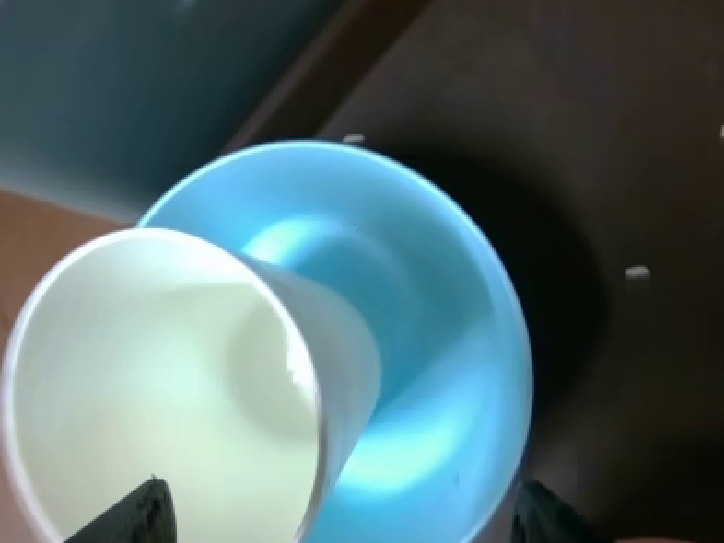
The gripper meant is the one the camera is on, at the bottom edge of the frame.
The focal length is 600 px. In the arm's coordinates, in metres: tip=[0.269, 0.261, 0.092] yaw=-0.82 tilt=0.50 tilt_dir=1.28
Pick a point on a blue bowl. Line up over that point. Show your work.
Blue bowl: at (314, 205)
Going straight down, the gripper lands at: (415, 426)
Error right in the picture ≈ -0.029 m
Error up in the picture ≈ 0.068 m
Picture right, in the arm's axes = (cos(yaw), sin(yaw)) = (cos(-0.82), sin(-0.82)) = (0.682, -0.731)
Picture up, in the arm's axes = (-sin(yaw), cos(yaw)) = (0.731, 0.682)
Move = error right × picture right + error up × picture up = -0.029 × (0.682, -0.731) + 0.068 × (0.731, 0.682) = (0.030, 0.068) m
New position = tip + move = (0.269, 0.261) + (0.030, 0.068) = (0.299, 0.329) m
Length of the move = √(0.030² + 0.068²) = 0.074 m
Lined up already (within 0.02 m)? 0.074 ≥ 0.02, so no
